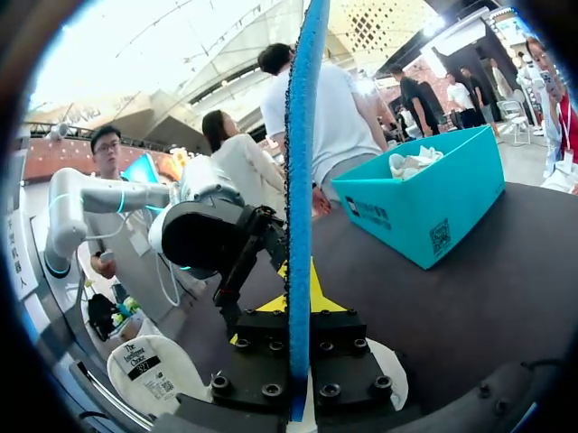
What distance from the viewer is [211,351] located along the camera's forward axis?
0.967 ft

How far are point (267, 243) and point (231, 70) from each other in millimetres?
6119

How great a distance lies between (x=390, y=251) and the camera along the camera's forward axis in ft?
1.09

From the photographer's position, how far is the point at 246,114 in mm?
5850

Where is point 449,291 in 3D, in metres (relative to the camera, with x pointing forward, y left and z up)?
(0.175, -0.185, -0.088)

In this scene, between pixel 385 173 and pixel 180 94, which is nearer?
pixel 385 173

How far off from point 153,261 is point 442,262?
103.0cm

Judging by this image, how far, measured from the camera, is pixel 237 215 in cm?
21.4

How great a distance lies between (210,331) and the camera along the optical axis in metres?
0.37

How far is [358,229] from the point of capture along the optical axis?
0.50m

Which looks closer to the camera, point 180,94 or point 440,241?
point 440,241

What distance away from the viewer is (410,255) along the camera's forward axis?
269mm

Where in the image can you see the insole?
[298,180]

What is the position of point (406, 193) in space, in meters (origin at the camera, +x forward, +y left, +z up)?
(0.207, -0.128, 0.035)

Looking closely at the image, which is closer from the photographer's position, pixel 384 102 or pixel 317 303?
pixel 317 303

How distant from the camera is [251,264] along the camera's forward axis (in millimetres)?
203

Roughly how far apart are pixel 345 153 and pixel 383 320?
2.531ft

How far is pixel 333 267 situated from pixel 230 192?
25.9 centimetres
